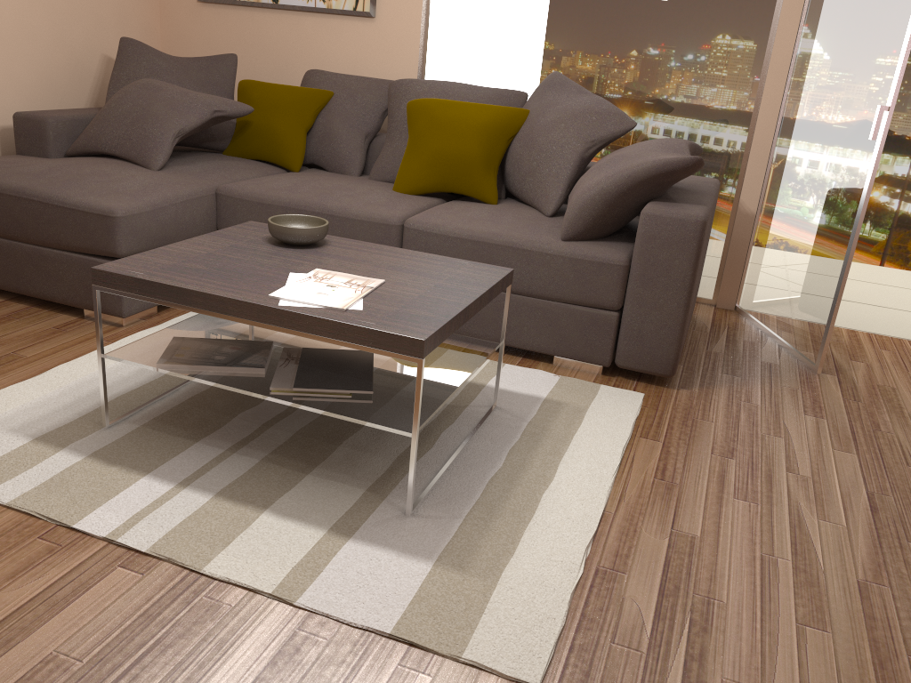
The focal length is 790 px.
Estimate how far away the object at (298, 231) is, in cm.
291.1
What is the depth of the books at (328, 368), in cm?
254.5
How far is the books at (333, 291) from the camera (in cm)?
242.7
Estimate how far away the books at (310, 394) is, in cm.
254.3
